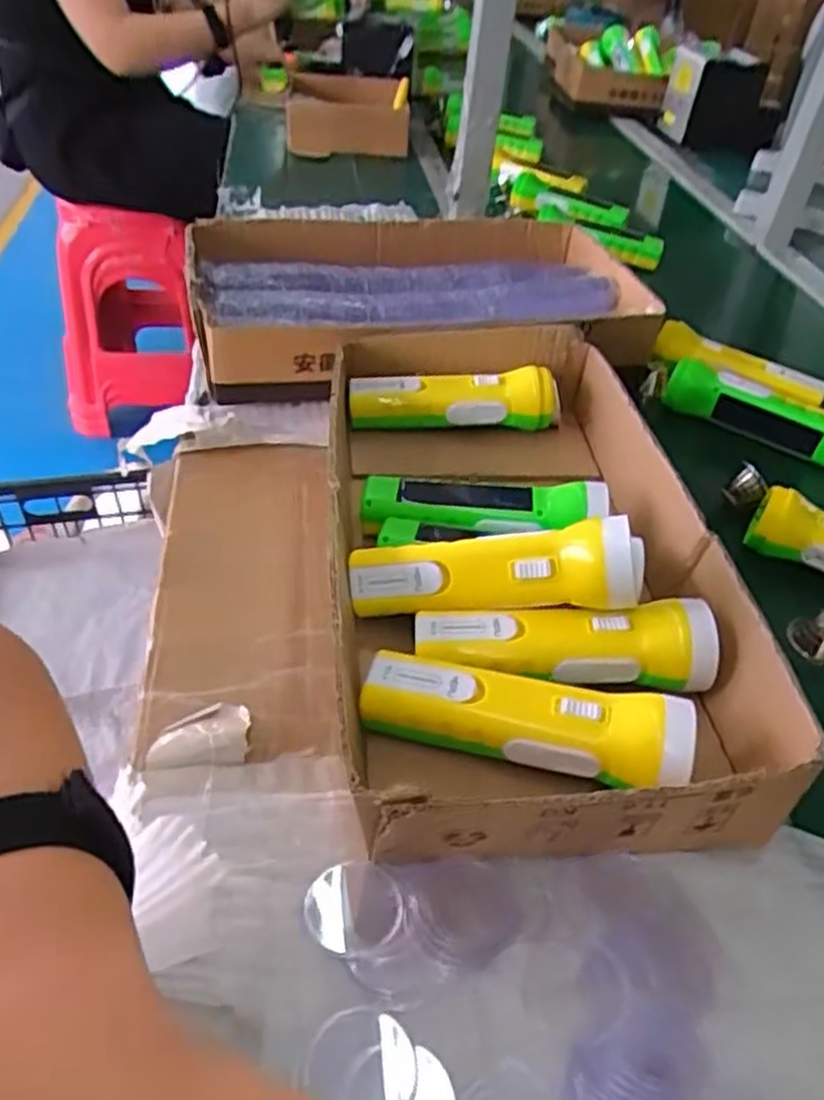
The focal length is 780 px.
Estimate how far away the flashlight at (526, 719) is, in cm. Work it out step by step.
Opposite edges: (358, 698), (695, 750)
Actual size: about 17.6 cm
Size in pixels = sqrt((695 - 358)^2 + (750 - 698)^2) = 341 px
Depth = focal length * actual size / size in pixels = 780 * 17.6 / 341 = 40.3 cm
